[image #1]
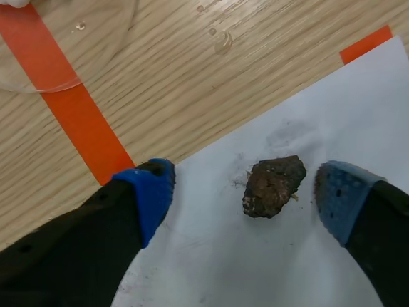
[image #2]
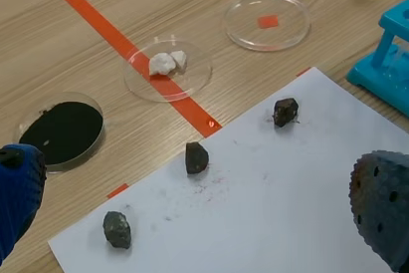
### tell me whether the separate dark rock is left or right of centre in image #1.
Right

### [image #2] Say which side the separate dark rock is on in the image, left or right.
Left

